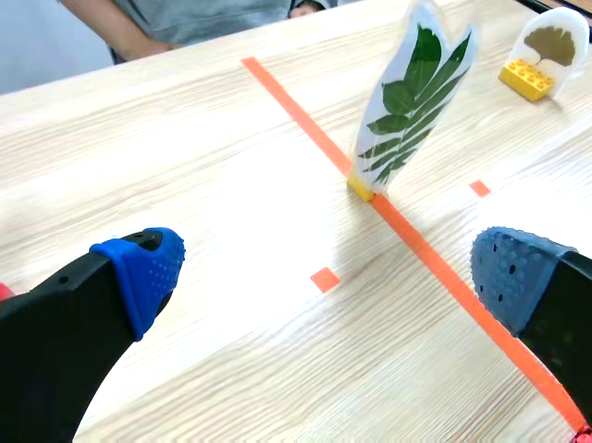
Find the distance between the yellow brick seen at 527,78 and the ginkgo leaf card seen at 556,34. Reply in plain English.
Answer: Straight line: 5.5 cm.
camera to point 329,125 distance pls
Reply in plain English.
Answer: Looks like 42.9 cm.
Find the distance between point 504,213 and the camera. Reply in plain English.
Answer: About 38.3 cm.
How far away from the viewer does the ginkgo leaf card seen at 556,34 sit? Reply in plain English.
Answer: Somewhere near 44.7 cm.
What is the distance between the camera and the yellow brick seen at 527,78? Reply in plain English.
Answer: Depth: 48.0 cm.
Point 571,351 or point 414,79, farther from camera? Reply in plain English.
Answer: Point 414,79 is further.
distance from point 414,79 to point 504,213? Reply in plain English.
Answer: Estimated: 21.3 cm.
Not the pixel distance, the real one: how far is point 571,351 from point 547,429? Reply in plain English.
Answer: 27.2 cm or so.
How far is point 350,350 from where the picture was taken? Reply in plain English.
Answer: That's 29.6 cm.
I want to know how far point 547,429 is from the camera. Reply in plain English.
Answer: Close to 27.7 cm.
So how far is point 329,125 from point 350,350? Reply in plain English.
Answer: Roughly 25.8 cm.
